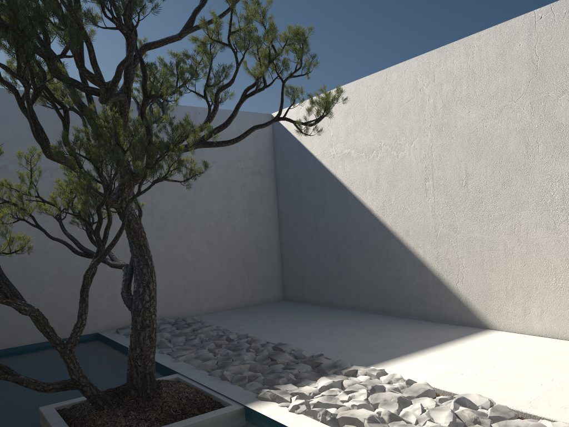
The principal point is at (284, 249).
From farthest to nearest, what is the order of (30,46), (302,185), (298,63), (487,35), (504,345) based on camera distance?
(302,185)
(487,35)
(504,345)
(298,63)
(30,46)

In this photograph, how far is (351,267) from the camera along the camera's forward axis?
6.11 m

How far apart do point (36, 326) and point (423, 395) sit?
90.6 inches

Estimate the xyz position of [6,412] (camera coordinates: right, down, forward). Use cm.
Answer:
(-191, 112, 338)

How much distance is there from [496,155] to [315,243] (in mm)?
2750

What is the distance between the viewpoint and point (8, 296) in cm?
239

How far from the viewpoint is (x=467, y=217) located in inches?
187

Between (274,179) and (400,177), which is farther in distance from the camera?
(274,179)

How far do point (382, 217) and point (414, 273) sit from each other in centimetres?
76

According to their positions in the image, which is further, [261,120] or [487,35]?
[261,120]

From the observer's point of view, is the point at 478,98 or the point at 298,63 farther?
the point at 478,98

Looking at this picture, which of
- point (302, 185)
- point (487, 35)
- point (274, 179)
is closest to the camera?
point (487, 35)

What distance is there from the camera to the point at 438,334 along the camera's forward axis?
15.0ft

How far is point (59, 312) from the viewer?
552 cm

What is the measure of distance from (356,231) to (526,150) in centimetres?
222

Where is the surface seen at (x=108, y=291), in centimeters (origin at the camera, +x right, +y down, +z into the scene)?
(-209, 50, 584)

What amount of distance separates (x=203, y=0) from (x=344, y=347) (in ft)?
9.61

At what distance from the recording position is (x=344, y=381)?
11.0 feet

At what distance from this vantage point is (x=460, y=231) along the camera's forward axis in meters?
4.82

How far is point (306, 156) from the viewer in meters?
6.64

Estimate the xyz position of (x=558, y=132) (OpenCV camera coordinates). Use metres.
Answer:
(2.24, -0.95, 4.02)

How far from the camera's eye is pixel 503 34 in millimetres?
4320

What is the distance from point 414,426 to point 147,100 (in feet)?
7.25
